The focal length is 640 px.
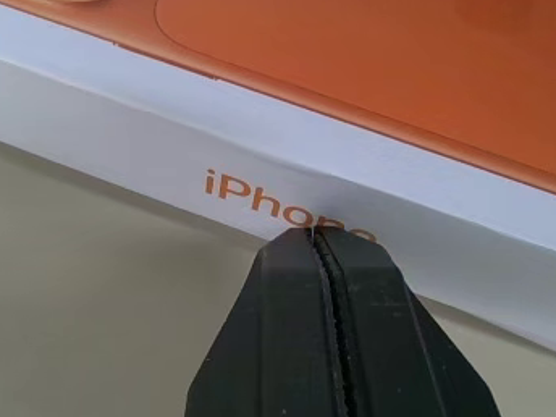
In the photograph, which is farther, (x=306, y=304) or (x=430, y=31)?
(x=430, y=31)

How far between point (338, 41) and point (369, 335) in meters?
0.051

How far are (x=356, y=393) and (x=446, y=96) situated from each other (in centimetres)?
5.3

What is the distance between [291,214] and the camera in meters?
0.099

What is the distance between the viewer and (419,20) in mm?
105

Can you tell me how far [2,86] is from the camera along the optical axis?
97 millimetres

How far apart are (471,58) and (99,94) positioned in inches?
2.30

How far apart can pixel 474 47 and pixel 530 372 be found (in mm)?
59

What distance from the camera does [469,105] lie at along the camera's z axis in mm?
97

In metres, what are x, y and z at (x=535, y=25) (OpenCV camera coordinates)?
(0.044, -0.032, 0.110)

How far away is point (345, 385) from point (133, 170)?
0.183 ft

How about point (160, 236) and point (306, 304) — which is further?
point (160, 236)

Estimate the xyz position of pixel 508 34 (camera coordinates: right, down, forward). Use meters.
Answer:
(0.039, -0.029, 0.107)

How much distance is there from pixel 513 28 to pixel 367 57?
0.094 ft

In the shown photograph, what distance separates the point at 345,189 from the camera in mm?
90

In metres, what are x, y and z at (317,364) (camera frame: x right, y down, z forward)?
(0.004, 0.016, 0.065)

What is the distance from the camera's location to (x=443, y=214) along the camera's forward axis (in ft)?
0.289

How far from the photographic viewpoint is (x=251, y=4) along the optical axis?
10.1 centimetres

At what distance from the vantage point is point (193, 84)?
92 mm

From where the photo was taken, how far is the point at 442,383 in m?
0.065
